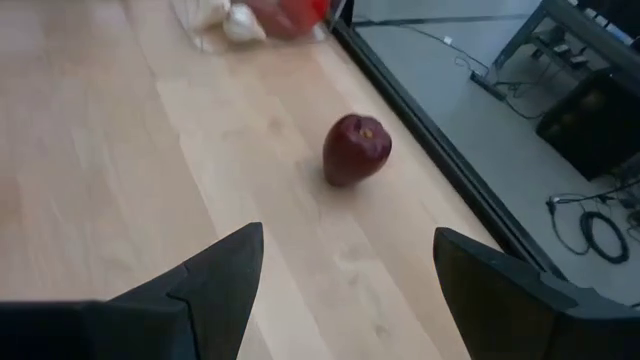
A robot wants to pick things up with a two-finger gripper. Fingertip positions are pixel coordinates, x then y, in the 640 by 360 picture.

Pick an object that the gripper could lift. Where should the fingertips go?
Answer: [[318, 131], [390, 171]]

